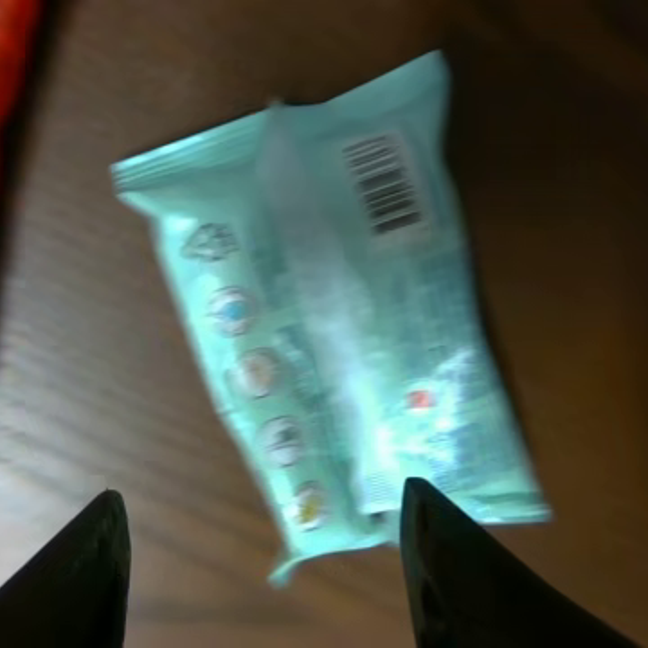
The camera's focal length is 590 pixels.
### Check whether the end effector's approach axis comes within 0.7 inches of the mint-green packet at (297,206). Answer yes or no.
No.

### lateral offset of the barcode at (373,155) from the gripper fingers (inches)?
Right: 1.2 inches.

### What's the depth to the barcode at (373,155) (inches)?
5.6 inches.

